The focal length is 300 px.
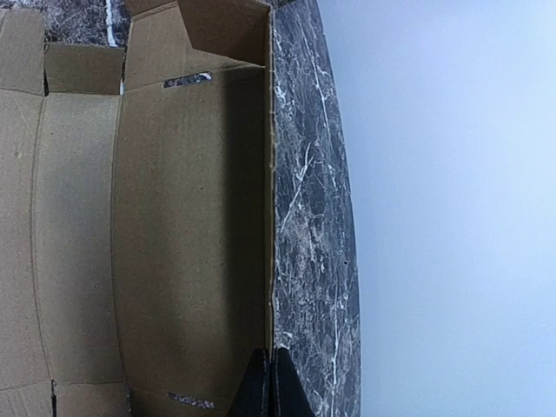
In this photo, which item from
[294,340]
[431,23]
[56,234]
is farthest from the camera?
[431,23]

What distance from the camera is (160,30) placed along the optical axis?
0.153 m

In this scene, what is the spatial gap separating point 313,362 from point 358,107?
511 millimetres

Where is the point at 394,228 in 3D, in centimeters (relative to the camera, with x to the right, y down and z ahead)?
(25.5, 4.0, 57.2)

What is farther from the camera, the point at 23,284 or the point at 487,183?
the point at 487,183

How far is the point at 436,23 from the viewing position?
492mm

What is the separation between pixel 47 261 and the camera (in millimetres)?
133

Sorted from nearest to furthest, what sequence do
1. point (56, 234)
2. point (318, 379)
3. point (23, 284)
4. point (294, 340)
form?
point (23, 284) → point (56, 234) → point (294, 340) → point (318, 379)

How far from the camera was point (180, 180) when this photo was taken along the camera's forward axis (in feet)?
0.489

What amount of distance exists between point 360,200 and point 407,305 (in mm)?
244

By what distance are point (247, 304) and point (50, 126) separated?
15.2cm

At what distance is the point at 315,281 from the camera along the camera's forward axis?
423mm

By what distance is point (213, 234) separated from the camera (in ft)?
0.465

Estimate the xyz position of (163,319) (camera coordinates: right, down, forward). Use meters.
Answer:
(-0.057, 0.059, 0.145)

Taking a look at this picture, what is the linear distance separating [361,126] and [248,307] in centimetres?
56.0

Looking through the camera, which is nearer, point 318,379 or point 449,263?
point 318,379

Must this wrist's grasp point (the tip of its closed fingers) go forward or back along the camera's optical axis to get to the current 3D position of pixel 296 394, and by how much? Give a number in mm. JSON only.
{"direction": "back", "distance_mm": 29}

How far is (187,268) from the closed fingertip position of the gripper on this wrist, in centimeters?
6.9

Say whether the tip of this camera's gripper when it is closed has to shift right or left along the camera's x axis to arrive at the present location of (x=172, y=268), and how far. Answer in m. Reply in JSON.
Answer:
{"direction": "left", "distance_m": 0.051}

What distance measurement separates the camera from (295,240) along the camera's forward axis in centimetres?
38.6

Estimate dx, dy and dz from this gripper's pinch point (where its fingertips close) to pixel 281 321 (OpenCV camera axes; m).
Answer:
(0.013, 0.083, 0.246)

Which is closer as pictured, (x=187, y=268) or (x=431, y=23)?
(x=187, y=268)

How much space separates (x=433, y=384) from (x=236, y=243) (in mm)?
648

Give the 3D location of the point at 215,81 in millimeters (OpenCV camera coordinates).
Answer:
(-29, -70, 150)

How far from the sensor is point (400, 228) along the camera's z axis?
566mm

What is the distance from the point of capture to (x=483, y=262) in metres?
0.470

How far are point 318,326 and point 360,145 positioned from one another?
1.253 ft
